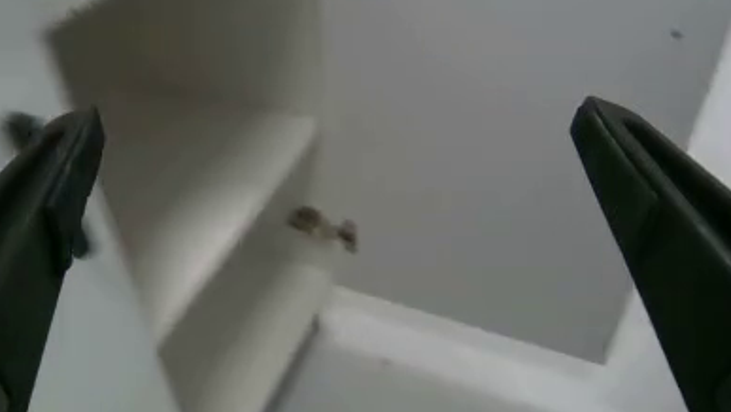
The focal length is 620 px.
Question: Please estimate how far the surface at (x=212, y=250) lies from the surface at (x=526, y=61). Roughly is fine.
Answer: About 39 cm.

Question: Which has the larger distance to the camera, the surface at (x=344, y=322) or the surface at (x=376, y=250)?
Answer: The surface at (x=344, y=322).

Question: Camera distance of the surface at (x=297, y=227)? Roughly is fine.
Answer: About 89 cm.

Question: Using depth, how far is the surface at (x=344, y=322) from the surface at (x=510, y=367)? Roughly is fine.
Answer: About 26 cm.

Question: Report the depth value at the surface at (x=656, y=182). Roughly is fine.
Answer: About 11 cm.

